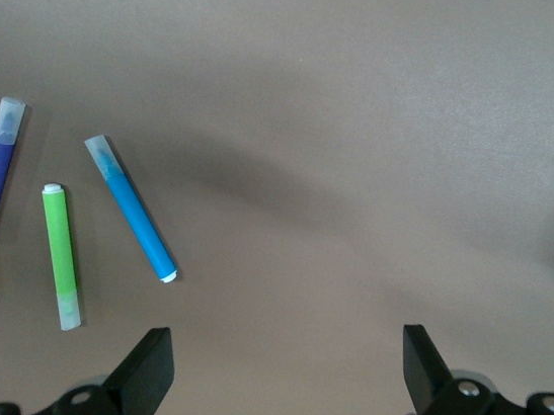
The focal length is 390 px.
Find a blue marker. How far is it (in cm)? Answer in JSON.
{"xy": [96, 144], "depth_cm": 30.6}
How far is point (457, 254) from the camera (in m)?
0.317
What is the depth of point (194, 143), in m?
0.310
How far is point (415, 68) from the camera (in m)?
0.286
